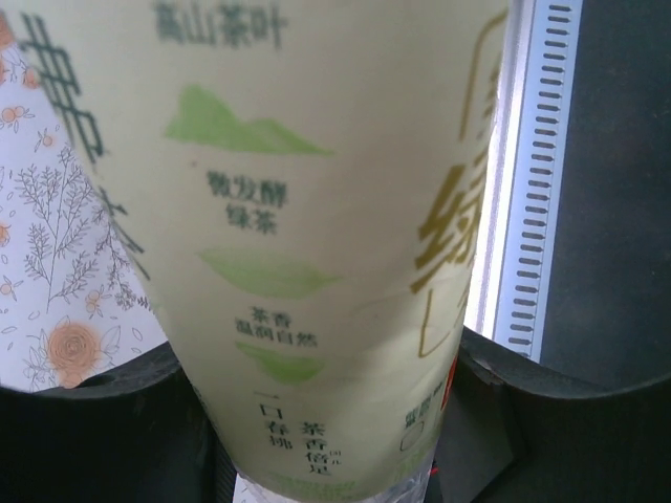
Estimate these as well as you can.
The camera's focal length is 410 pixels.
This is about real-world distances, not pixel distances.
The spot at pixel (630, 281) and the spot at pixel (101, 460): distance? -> 15.7 in
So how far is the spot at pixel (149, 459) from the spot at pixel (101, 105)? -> 2.2 in
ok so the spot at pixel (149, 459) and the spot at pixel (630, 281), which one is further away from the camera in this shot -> the spot at pixel (630, 281)
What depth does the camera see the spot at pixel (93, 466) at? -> 2.1 in
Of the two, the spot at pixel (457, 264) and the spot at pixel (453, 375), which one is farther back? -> the spot at pixel (453, 375)
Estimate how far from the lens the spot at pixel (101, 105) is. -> 1.8 in
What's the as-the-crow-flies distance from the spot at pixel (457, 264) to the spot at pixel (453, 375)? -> 1.6 in
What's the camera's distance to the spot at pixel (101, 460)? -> 2.1 in
